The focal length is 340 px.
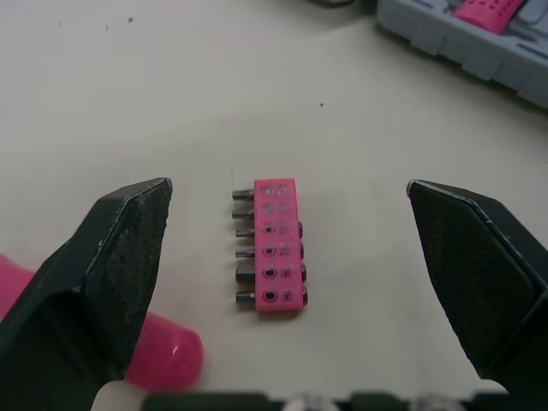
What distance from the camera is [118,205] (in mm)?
69

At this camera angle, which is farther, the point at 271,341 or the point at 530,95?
the point at 530,95

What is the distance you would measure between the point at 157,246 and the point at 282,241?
45 millimetres

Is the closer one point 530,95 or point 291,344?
point 291,344

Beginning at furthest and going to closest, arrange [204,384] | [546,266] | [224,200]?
[224,200] > [204,384] > [546,266]

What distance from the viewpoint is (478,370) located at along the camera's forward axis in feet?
0.224

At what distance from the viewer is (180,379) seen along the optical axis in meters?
0.098

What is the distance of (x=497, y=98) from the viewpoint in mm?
156

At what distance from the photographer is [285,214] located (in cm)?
12.3

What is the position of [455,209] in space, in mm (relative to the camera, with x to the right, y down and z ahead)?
(41, 1, 75)

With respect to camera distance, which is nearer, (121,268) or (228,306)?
(121,268)

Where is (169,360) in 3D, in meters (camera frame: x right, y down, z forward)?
(-0.030, 0.046, 0.098)

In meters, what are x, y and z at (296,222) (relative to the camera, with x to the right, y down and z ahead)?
(0.008, 0.007, 0.121)

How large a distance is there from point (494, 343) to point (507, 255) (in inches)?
0.70

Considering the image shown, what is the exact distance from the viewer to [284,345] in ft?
0.376

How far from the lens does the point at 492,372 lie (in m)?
0.065

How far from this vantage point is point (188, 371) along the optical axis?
0.100m

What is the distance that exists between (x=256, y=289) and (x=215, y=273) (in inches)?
0.91

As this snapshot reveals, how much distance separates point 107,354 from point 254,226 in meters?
0.067

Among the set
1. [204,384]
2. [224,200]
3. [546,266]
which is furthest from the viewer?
[224,200]

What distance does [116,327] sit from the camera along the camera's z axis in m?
0.064

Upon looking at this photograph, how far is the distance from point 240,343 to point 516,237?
89 millimetres

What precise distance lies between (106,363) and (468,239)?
0.078 metres
